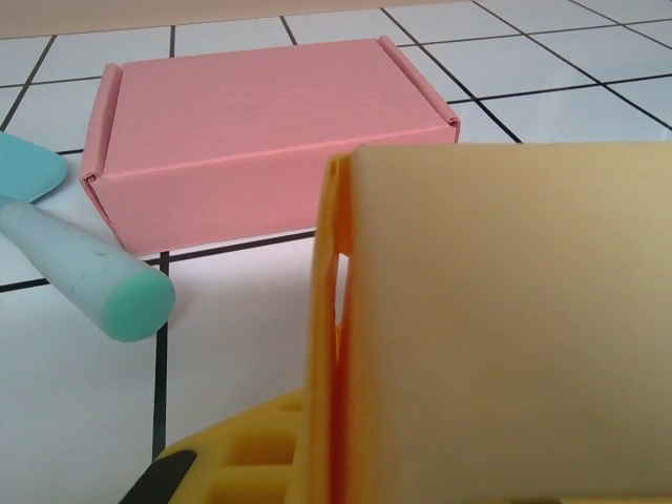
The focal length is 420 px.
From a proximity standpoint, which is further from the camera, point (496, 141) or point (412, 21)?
point (412, 21)

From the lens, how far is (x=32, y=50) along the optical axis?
33.6 cm

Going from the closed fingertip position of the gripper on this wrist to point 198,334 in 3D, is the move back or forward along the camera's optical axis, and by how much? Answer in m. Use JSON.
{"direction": "forward", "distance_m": 0.060}

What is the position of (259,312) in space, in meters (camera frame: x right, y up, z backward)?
(-0.029, -0.022, -0.160)

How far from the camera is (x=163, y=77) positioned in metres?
0.206

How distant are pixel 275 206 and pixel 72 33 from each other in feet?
1.075

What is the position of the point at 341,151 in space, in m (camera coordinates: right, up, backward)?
(0.003, 0.042, -0.170)

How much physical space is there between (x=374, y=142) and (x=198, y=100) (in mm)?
85

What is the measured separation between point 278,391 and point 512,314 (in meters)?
0.097

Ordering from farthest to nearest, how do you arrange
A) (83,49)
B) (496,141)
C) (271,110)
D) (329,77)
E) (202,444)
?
(83,49) > (496,141) > (329,77) > (271,110) > (202,444)

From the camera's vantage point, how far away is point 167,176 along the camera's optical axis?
15.8cm

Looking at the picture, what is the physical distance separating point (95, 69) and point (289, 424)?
0.342m

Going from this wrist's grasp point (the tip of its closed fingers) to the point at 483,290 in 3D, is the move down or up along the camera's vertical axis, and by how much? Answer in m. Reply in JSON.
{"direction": "up", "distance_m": 0.029}

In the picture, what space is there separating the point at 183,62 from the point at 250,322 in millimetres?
148

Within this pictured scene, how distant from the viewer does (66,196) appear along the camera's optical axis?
0.207m

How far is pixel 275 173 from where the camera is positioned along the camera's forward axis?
0.169 meters

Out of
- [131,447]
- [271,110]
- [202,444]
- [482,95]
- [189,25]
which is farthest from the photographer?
[189,25]

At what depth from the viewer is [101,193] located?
0.510ft

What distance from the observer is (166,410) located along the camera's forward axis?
0.134 m

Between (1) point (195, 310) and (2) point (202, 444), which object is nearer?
(2) point (202, 444)

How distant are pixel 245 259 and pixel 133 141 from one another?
66 mm

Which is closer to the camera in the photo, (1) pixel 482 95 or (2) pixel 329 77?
(2) pixel 329 77

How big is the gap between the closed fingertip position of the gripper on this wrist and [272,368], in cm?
5.6

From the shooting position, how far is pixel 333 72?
0.687ft

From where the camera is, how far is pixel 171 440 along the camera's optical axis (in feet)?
0.418

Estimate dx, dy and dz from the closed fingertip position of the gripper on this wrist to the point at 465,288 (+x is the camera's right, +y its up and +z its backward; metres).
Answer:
(0.019, 0.029, 0.029)

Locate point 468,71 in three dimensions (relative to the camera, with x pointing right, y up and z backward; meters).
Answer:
(0.100, 0.136, -0.308)
